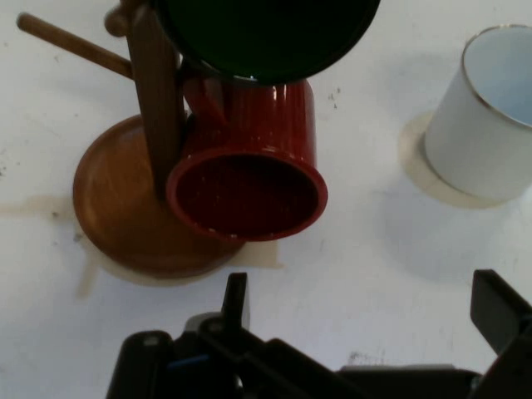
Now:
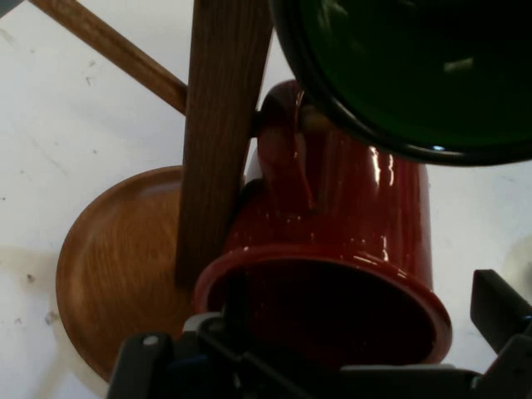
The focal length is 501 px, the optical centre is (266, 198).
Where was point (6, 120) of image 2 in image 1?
[1, 104]
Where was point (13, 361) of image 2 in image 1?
[59, 269]
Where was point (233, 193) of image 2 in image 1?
[177, 124]
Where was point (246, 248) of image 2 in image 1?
[189, 155]
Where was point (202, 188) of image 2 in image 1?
[156, 125]
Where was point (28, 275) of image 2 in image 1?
[53, 213]
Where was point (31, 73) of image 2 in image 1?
[9, 62]
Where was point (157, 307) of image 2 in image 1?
[149, 215]
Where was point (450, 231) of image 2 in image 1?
[358, 122]
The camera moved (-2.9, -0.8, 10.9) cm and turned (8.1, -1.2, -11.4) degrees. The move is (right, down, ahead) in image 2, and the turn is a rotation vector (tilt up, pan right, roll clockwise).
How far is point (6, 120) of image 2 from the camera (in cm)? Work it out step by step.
Same point in image 1: (1, 104)
Lens distortion: small
With the camera's turn undone = (1, 104) rotated by (-8.1, 1.2, 11.4) degrees = (36, 129)
Disparity in x = 36 - 6 = 30 px
Pixels from centre = 36 - 266 = -230 px
Depth = (focal length * move right - pixels from centre * move ahead) / disparity = (501 * (-2.9) - (-230) * 10.9) / 30 = (-1452.9 - (-2507)) / 30 = 1054.1 / 30 = 35.1 cm
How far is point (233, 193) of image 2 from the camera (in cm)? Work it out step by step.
Same point in image 1: (177, 124)
Lens distortion: small
With the camera's turn undone = (177, 124) rotated by (-8.1, 1.2, 11.4) degrees = (198, 180)
Disparity in x = 198 - 233 = -35 px
Pixels from centre = 198 - 266 = -68 px
Depth = (focal length * move right - pixels from centre * move ahead) / disparity = (501 * (-2.9) - (-68) * 10.9) / (-35) = (-1452.9 - (-741.2)) / (-35) = -711.7 / (-35) = 20.3 cm
